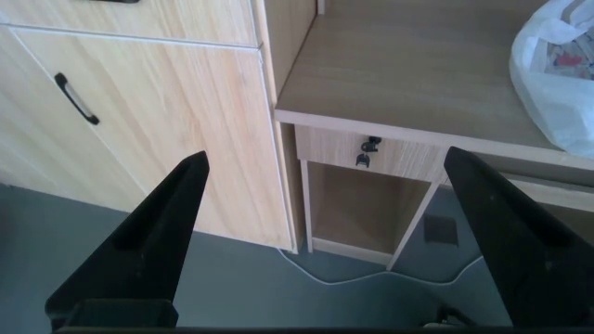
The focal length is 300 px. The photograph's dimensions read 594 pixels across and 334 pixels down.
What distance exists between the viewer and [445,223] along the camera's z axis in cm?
110.9

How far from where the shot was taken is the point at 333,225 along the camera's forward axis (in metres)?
1.005

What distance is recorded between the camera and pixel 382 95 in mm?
526

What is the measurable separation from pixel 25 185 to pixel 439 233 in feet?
5.029

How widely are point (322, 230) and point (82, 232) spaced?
0.930 meters

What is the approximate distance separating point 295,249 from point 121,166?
1.871 ft

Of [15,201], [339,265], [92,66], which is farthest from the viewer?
[15,201]

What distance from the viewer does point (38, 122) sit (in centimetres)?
74.3

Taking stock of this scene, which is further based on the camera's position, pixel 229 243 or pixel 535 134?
pixel 229 243

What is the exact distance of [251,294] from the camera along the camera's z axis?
1019 millimetres

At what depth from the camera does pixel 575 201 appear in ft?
1.748

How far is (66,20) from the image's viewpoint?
1.555 ft

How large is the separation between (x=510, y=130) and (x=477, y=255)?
743 mm

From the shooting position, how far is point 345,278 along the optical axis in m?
1.036

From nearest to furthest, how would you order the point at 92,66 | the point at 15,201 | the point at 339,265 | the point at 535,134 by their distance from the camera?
the point at 535,134
the point at 92,66
the point at 339,265
the point at 15,201

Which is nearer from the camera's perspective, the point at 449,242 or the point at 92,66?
the point at 92,66

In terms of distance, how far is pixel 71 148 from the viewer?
0.806 metres

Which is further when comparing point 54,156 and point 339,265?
point 339,265

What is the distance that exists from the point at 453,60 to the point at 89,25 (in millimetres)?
620

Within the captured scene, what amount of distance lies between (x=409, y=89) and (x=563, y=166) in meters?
0.274

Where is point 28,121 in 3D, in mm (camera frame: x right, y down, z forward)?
(-661, -128, 754)

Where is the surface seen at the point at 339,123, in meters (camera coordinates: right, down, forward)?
(0.068, -0.080, 0.502)

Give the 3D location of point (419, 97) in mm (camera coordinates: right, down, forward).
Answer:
(205, -126, 518)
